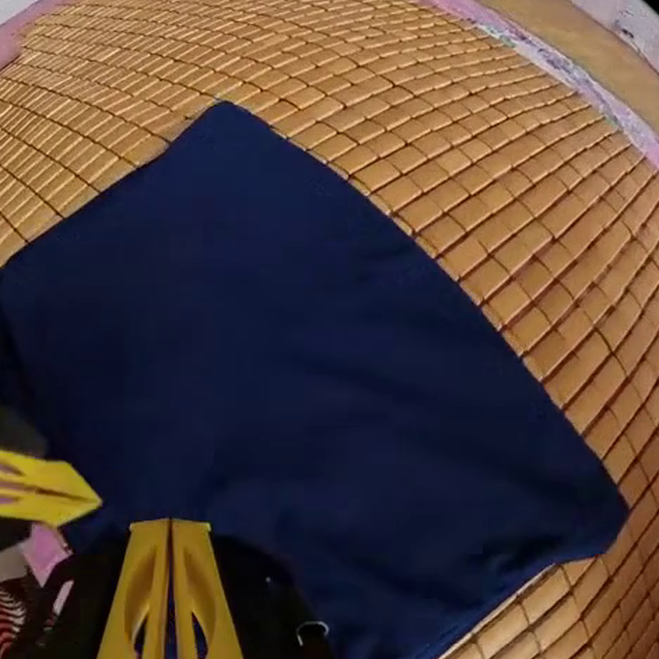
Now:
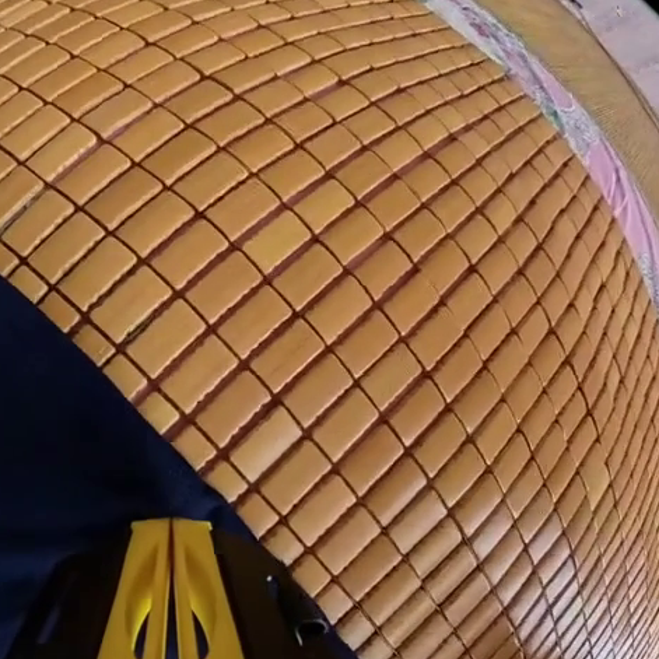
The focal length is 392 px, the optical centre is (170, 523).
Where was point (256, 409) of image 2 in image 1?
[434, 223]
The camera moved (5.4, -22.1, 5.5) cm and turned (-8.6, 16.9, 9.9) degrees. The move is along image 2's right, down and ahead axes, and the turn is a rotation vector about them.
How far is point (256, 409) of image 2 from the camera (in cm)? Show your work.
Match in image 1: (434, 223)
Lens distortion: too large to triangulate
Depth ≈ 13.9 cm
